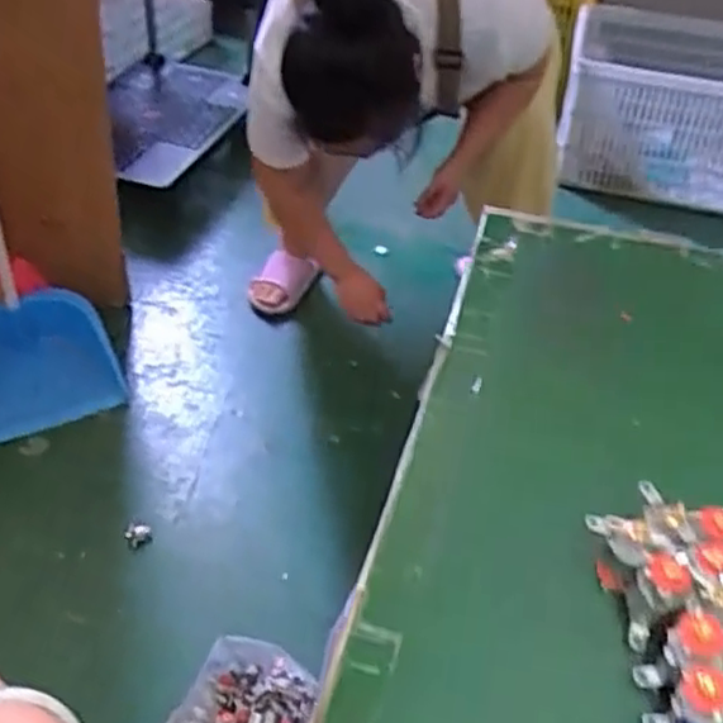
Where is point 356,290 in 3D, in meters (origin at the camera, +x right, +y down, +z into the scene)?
(-0.009, -0.120, 1.469)

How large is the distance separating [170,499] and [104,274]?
1.420ft

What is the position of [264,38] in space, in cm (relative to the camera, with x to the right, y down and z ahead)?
(-13.0, -43.2, 115.7)

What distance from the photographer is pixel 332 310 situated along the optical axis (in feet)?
4.912

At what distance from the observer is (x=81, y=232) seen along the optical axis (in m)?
1.393

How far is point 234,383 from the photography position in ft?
4.668

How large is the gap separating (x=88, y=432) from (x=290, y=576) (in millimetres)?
384

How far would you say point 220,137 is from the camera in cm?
171.1

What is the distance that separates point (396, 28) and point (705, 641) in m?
0.869

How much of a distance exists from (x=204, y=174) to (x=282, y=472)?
0.715 m

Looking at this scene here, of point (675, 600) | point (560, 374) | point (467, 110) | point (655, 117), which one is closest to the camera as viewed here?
point (675, 600)

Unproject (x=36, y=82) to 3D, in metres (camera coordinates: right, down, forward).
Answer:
(-0.476, -0.408, 1.264)

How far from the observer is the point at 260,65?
3.858ft

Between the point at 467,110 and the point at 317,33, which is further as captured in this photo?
the point at 467,110

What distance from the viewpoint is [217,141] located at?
172.6cm

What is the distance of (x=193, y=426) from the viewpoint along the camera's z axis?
1361mm

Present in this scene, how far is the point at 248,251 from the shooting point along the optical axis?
155.9 centimetres

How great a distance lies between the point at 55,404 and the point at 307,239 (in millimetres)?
459

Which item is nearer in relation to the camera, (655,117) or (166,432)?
(166,432)

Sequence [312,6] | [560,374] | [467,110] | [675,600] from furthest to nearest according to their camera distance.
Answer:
[467,110] → [312,6] → [560,374] → [675,600]

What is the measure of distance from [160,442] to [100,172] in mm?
444

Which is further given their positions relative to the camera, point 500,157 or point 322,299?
point 322,299

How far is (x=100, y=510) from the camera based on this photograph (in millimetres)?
1248
